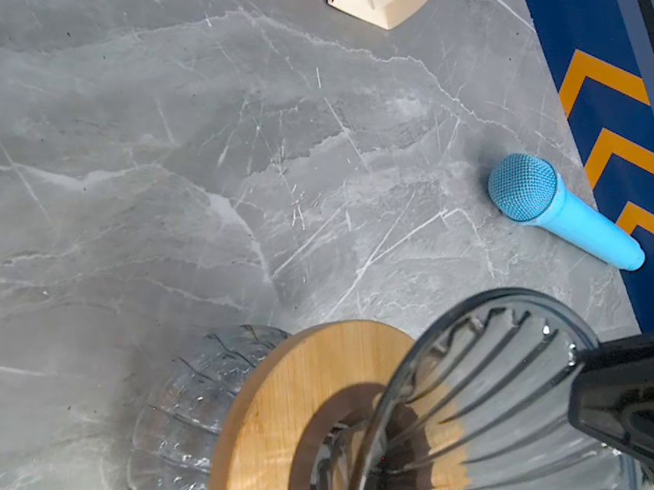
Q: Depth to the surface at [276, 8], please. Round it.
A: Around 31 centimeters.
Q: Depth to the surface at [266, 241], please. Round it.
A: Around 28 centimeters.
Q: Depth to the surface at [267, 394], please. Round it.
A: Around 15 centimeters.
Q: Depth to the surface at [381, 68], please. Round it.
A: Around 35 centimeters.
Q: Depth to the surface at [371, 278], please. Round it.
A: Around 32 centimeters.
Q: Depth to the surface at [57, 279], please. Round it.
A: Around 22 centimeters.
